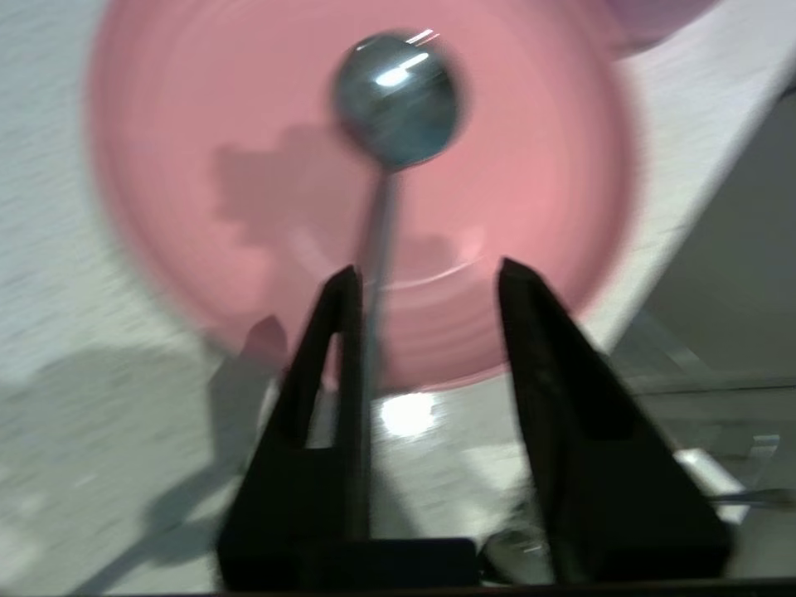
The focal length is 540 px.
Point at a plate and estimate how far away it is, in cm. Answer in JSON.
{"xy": [526, 166], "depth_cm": 21.4}
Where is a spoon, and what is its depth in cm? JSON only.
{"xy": [396, 100], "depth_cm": 20.5}
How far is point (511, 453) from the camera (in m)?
0.20
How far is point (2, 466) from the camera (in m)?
0.17
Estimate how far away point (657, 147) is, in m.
0.24
